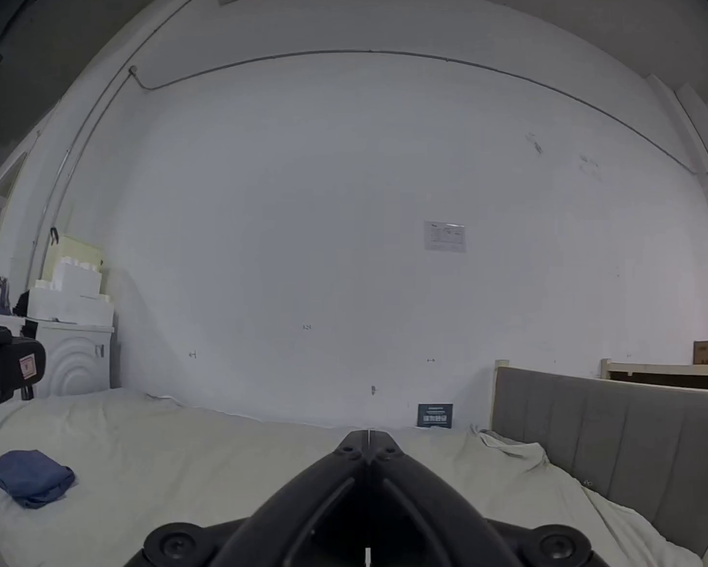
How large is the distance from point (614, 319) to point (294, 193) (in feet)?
7.053

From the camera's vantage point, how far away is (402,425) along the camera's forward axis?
3.897 ft

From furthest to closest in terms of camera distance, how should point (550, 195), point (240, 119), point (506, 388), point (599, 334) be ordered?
point (240, 119) > point (550, 195) > point (599, 334) > point (506, 388)

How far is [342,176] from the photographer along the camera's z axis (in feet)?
4.863

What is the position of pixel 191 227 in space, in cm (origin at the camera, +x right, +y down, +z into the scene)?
(-96.9, -35.3, 146.0)

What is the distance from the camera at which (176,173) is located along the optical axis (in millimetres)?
1559

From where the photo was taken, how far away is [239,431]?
0.914 meters

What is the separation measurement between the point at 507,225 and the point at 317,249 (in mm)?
1071

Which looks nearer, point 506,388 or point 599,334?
point 506,388

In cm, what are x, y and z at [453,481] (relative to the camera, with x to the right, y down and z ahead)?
(26.6, 52.8, 57.8)

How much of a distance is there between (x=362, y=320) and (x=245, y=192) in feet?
3.242

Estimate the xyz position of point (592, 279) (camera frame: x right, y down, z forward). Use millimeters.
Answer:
(1507, -69, 1316)

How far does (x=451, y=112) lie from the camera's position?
158.8 cm

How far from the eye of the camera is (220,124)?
63.82 inches

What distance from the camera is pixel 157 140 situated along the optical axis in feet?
5.443

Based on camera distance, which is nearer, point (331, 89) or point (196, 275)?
point (196, 275)

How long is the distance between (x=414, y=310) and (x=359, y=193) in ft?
2.257

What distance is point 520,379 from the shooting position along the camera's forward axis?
0.902 m

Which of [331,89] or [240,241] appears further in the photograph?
[331,89]

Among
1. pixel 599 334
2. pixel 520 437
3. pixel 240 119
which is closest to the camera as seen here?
pixel 520 437

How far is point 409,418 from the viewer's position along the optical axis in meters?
1.194

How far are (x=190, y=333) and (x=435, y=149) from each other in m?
1.756

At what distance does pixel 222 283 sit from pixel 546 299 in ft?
5.861
